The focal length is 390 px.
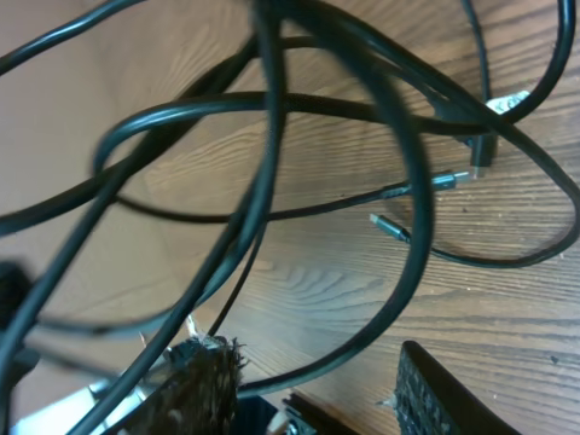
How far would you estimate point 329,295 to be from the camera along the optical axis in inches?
15.85

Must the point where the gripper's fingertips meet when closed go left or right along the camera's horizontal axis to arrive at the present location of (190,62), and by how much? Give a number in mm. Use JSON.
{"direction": "left", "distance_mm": 131}

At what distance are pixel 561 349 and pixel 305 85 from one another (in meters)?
0.266

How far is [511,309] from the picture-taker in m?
0.236

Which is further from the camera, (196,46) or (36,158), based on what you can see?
(36,158)

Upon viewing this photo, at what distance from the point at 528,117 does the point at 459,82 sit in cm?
4.5

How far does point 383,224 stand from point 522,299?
0.112 m

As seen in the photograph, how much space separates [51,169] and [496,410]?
2.633 feet

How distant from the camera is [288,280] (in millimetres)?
464

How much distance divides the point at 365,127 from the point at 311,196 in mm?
103

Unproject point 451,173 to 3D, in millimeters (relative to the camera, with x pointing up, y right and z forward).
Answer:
(28, 103, 242)

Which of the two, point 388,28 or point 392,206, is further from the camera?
point 392,206

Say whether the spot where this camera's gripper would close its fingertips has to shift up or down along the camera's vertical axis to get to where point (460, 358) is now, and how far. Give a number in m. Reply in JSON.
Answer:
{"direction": "down", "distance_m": 0.071}

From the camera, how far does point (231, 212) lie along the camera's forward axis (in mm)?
536

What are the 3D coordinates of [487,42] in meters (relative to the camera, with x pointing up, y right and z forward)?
(0.093, 0.106, 0.200)

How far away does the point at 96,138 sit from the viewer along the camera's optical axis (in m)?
0.811

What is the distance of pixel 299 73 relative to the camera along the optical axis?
33.4cm

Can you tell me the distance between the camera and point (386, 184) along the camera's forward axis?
0.291 metres

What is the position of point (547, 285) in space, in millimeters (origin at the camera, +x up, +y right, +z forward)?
(-39, 148, 212)

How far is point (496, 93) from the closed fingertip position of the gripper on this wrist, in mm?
183

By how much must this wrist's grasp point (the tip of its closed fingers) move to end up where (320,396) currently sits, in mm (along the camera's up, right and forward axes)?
(-190, 32, 395)

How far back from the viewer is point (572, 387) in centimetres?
21.8

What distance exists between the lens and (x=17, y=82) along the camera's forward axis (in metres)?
0.732

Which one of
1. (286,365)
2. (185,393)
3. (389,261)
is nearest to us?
(185,393)

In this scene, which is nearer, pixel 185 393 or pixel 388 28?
pixel 185 393

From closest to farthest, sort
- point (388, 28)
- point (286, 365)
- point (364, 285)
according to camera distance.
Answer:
point (388, 28) → point (364, 285) → point (286, 365)

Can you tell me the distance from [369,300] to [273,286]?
0.178m
